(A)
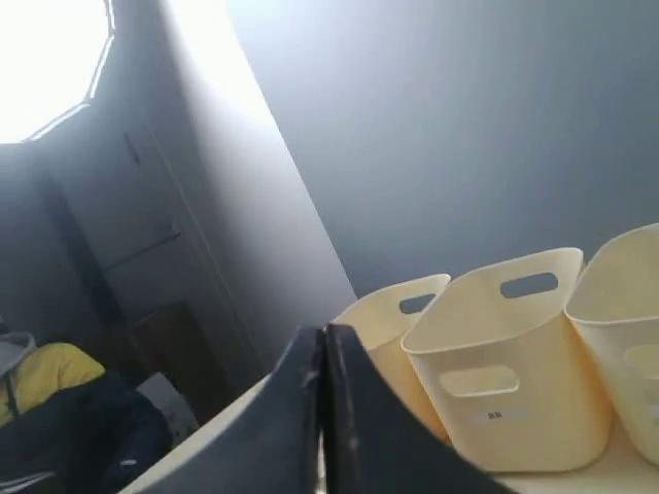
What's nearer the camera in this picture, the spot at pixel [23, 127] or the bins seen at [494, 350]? Comparing the spot at pixel [23, 127] and the bins seen at [494, 350], the smaller distance from the camera belongs to the bins seen at [494, 350].
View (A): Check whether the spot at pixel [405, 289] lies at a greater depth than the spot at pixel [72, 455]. Nope
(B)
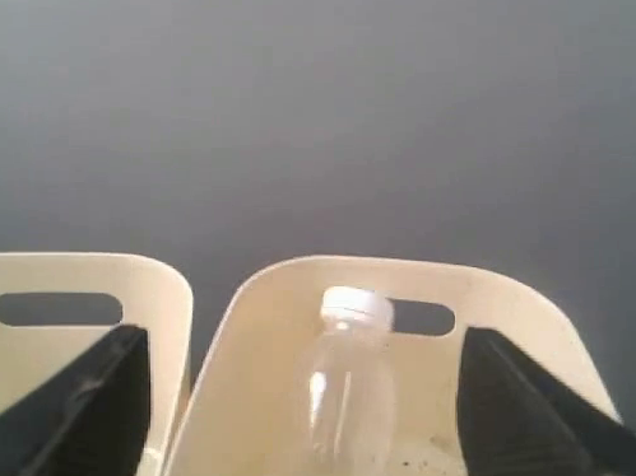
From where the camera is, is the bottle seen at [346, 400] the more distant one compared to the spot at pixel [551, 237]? Nope
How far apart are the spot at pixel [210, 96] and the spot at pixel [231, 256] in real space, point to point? The spot at pixel [210, 96] and the spot at pixel [231, 256] are 189 mm apart.
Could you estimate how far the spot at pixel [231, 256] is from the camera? Measured from the camera, the spot at pixel [231, 256] is 716 mm away.
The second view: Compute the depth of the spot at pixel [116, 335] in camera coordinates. The distance from the camera to the spot at pixel [116, 335] is 110 mm.
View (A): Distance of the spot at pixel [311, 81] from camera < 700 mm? Nope
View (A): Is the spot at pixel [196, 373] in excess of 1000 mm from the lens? Yep
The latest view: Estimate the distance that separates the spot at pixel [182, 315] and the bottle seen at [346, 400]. Measured point to point, the spot at pixel [182, 315] and the bottle seen at [346, 400] are 140 mm apart.
